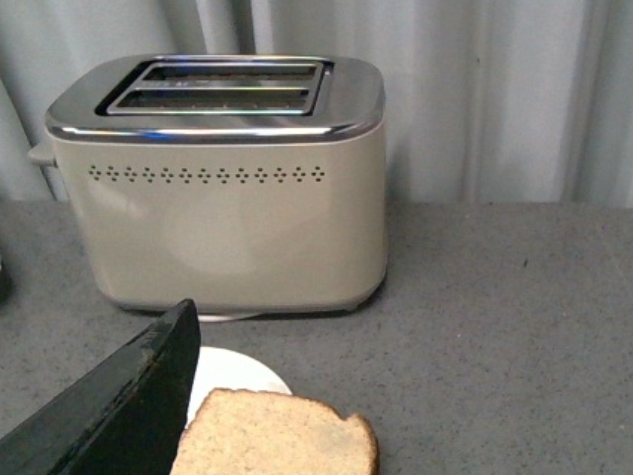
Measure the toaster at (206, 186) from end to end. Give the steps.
Actual span ~ 23.7 cm
Edges: (66, 186), (385, 186)
Span in pixels = 385 - 66 = 319 px
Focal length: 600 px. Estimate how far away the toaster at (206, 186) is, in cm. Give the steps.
Depth = focal length * actual span / span in pixels = 600 * 23.7 / 319 = 44.6 cm
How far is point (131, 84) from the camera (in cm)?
47.3
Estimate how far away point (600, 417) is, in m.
0.415
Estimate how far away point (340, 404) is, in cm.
42.9
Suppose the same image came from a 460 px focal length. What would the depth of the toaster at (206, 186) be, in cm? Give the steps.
Depth = focal length * actual span / span in pixels = 460 * 23.7 / 319 = 34.2 cm
